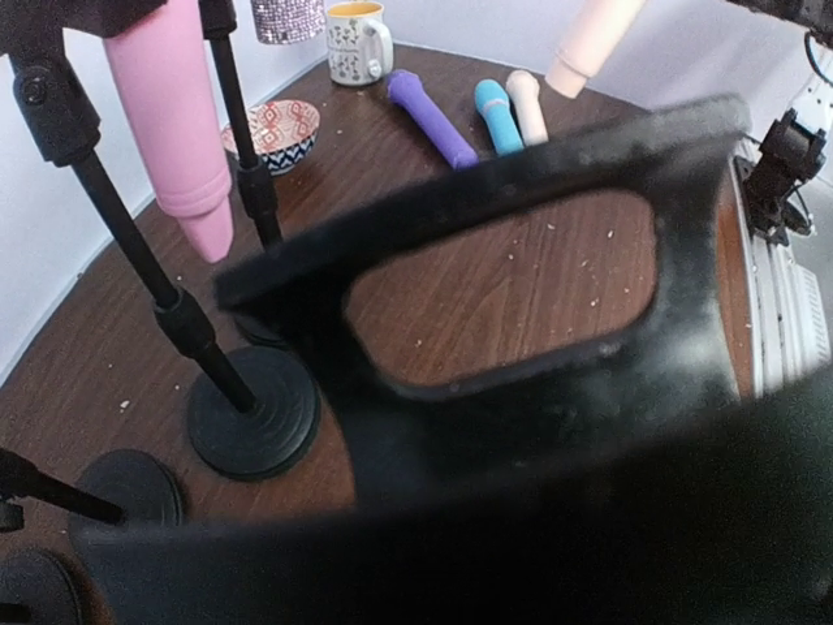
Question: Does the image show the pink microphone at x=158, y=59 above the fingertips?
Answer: yes

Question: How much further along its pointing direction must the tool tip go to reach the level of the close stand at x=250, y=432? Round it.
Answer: about 17 centimeters

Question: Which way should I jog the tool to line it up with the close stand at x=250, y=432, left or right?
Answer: left

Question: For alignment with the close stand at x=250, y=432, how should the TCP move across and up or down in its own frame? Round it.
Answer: left by 13 centimeters / down by 10 centimeters

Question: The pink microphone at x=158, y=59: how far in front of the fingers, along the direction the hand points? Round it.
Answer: about 6 centimeters

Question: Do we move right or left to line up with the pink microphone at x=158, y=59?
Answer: left

